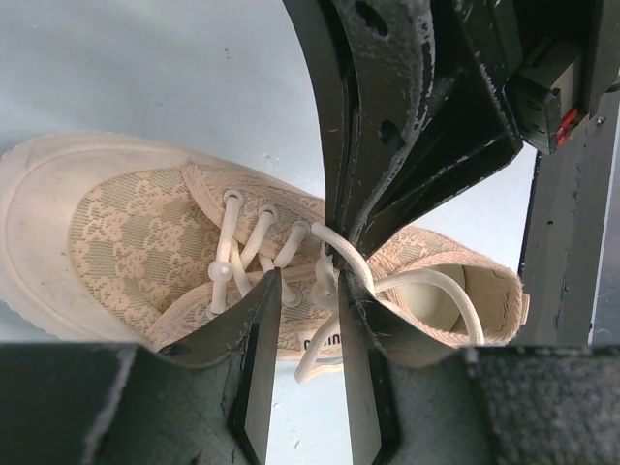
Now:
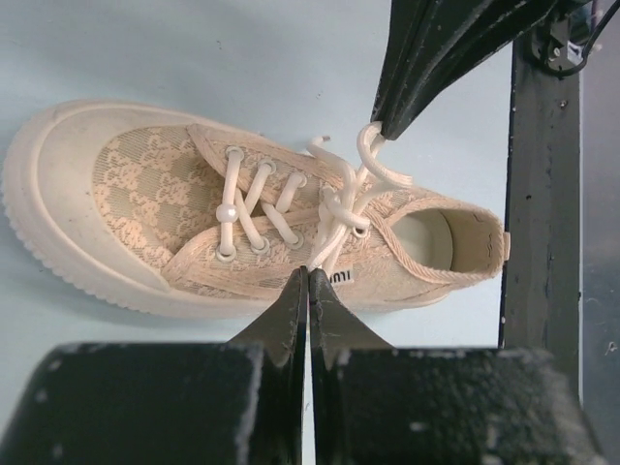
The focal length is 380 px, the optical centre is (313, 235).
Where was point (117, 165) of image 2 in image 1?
[99, 216]
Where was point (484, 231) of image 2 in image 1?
[502, 286]
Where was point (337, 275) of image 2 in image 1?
[337, 337]
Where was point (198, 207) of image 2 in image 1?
[190, 253]
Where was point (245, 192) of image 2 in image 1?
[242, 244]
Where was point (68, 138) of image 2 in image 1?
[42, 189]
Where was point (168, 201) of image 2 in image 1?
[157, 249]
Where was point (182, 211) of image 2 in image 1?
[173, 258]
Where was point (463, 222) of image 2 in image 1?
[480, 275]
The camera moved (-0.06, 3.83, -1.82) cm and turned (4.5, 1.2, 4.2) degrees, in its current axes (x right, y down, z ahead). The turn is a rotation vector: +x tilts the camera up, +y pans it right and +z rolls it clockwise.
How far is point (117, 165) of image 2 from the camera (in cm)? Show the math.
Match in image 1: (99, 216)
Lens distortion: small
Corrected for the turn = (99, 216) rotated by (-4.5, -1.2, -4.2) degrees = (88, 262)
Shift in y = 262 - 165 = 97 px
Pixels from centre = 262 - 235 = 27 px
Depth = (focal length * move down - pixels from centre * move ahead) / shift = (380 * 3.83 - 27 * (-1.82)) / 97 = (1455.4 - (-49.14)) / 97 = 1504.54 / 97 = 15.5 cm
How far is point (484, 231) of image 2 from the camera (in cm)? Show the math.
Match in image 1: (502, 286)
Lens distortion: small
Corrected for the turn = (502, 286) rotated by (-4.5, -1.2, -4.2) degrees = (499, 302)
Shift in y = 302 - 231 = 71 px
Pixels from centre = 302 - 235 = 67 px
Depth = (focal length * move down - pixels from centre * move ahead) / shift = (380 * 3.83 - 67 * (-1.82)) / 71 = (1455.4 - (-121.94)) / 71 = 1577.34 / 71 = 22.2 cm
